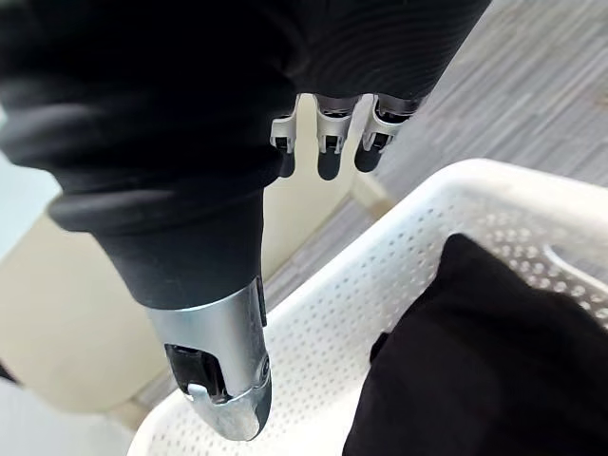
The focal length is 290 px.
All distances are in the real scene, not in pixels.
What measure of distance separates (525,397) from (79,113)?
219mm

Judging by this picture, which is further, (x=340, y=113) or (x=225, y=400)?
(x=340, y=113)

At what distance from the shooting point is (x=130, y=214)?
5.0 centimetres

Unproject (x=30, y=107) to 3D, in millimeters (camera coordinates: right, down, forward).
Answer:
(-39, -19, 42)

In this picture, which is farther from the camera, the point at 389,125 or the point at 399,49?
the point at 389,125

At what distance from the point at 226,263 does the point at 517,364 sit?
0.187m

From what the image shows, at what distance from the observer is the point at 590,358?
0.143m

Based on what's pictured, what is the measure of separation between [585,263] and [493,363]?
0.074 m

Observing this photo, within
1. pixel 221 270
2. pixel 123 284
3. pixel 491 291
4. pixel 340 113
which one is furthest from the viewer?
pixel 123 284

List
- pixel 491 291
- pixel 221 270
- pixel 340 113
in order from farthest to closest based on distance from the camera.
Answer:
1. pixel 491 291
2. pixel 340 113
3. pixel 221 270

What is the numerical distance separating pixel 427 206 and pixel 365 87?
0.429 ft

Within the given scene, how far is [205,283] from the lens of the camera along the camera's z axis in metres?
0.062

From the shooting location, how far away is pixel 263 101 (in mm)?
52

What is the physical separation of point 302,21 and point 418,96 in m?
0.053

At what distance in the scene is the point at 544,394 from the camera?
150 mm

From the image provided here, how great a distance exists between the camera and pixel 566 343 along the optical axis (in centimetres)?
15.3

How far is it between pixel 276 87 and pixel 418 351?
0.667 ft

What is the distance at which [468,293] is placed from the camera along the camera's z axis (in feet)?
0.622

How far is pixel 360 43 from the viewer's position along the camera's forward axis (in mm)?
63

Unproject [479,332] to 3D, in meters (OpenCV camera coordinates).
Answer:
(0.118, 0.061, 0.184)

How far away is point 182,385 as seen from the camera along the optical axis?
0.077 meters

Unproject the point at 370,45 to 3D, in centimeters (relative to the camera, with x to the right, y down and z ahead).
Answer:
(1.7, -4.3, 6.4)

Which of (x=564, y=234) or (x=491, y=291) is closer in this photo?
(x=564, y=234)
